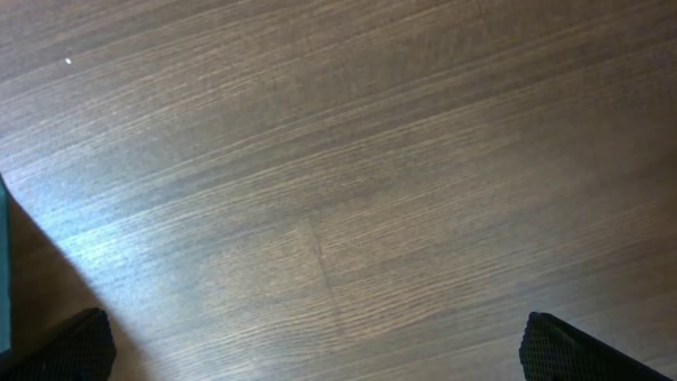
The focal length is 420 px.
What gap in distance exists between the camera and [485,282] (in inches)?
12.69

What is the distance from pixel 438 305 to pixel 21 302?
0.330 metres

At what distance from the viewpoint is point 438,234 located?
320mm

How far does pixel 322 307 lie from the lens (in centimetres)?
32.6

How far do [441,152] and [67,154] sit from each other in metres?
0.288

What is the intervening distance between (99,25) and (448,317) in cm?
34.6

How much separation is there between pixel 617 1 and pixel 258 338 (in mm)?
361

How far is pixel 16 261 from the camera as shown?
1.071ft

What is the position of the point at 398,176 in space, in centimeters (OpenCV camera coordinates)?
(4.4, -1.0, 31.6)

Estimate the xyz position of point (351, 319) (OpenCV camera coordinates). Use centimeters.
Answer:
(0.9, 9.7, 32.6)

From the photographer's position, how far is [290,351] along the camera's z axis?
32.9 cm

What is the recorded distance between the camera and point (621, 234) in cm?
31.8

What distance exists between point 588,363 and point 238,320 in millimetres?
288

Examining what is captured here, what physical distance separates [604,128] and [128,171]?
35.6 cm

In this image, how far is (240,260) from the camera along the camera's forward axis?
1.061 feet

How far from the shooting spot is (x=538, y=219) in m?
0.318

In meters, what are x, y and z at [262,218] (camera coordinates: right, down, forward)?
(-0.058, 0.021, 0.320)

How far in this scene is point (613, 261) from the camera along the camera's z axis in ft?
1.049
